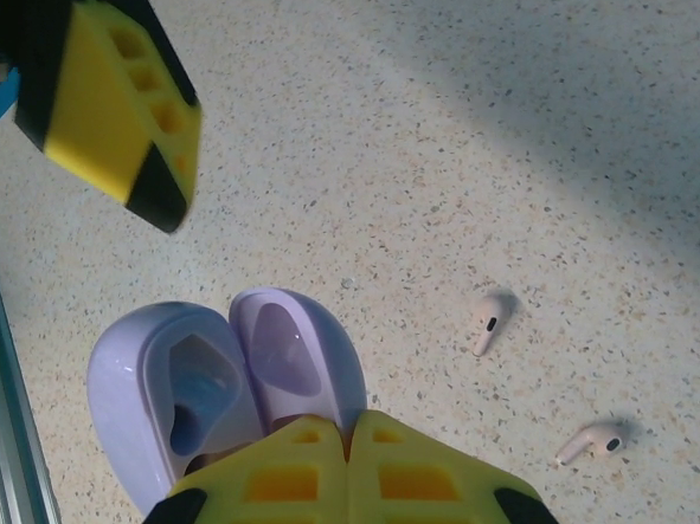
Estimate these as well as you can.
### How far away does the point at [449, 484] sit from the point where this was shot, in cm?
6.7 cm

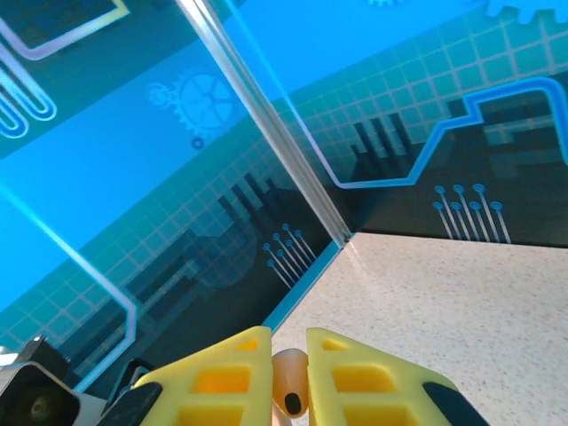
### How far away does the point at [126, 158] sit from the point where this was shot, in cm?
68.1 cm

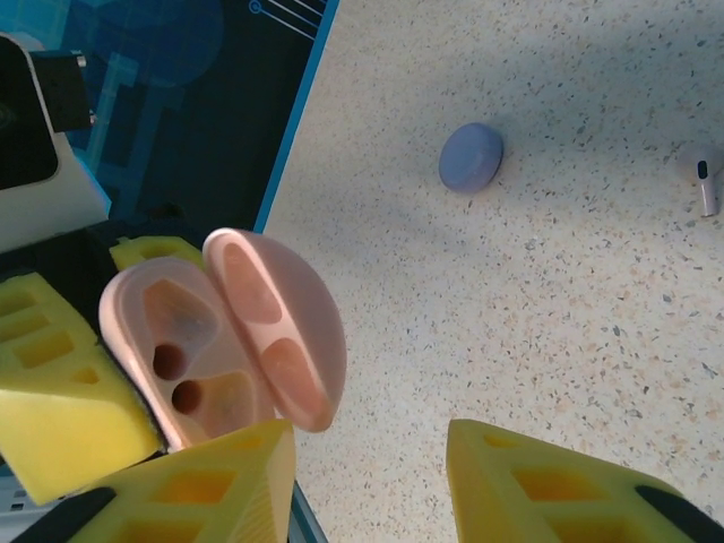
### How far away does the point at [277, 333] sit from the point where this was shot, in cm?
9.3 cm

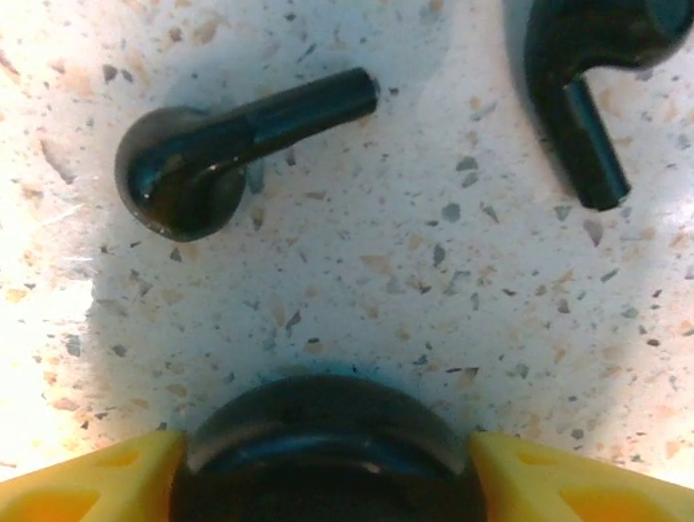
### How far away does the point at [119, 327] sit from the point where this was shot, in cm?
7.9 cm

